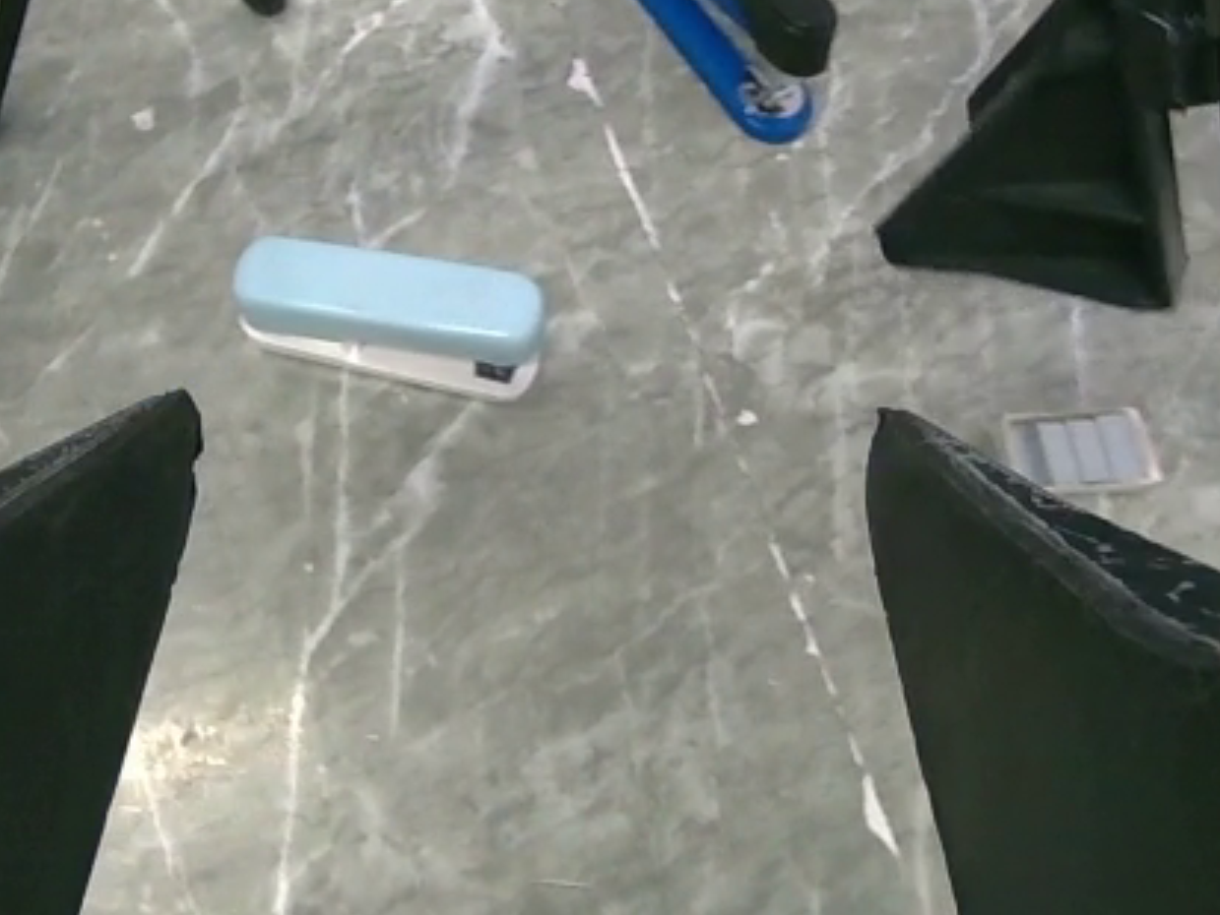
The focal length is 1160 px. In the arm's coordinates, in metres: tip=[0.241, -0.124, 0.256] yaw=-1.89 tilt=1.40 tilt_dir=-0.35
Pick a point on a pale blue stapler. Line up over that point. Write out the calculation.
Pale blue stapler: pixel (438, 326)
Spot straight below the gripper: (423, 729)
Offset right in the picture ≈ -0.006 m
Offset up in the picture ≈ 0.117 m
Picture right, in the arm's axes = (cos(yaw), sin(yaw)) = (cos(-1.89), sin(-1.89)) = (-0.314, -0.949)
Picture up, in the arm's axes = (-sin(yaw), cos(yaw)) = (0.949, -0.314)
Move = offset right × picture right + offset up × picture up = -0.006 × (-0.314, -0.949) + 0.117 × (0.949, -0.314) = (0.113, -0.031) m
Target = tip + move = (0.241, -0.124) + (0.113, -0.031) = (0.354, -0.155) m
Length of the move = √(0.113² + (-0.031)²) = 0.117 m
Lined up already (within 0.02 m)? 0.117 ≥ 0.02, so no
